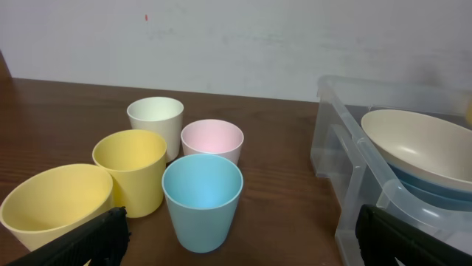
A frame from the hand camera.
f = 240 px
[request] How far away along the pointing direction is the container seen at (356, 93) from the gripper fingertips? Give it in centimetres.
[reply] 29.2
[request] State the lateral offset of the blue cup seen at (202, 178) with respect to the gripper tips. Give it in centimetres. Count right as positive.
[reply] -4.0
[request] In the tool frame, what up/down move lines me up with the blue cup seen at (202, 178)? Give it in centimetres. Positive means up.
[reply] -9.3
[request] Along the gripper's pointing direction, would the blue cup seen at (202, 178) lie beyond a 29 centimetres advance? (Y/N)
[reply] N.
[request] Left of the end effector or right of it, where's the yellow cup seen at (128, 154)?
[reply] left
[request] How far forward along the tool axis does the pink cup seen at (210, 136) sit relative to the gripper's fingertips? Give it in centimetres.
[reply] 22.8
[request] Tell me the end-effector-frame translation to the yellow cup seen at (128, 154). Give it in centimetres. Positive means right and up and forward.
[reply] [-13.5, -8.1, 18.4]
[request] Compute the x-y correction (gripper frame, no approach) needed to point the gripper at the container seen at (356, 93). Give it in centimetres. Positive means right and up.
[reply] [18.5, -3.5]
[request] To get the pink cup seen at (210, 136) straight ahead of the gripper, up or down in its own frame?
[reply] down
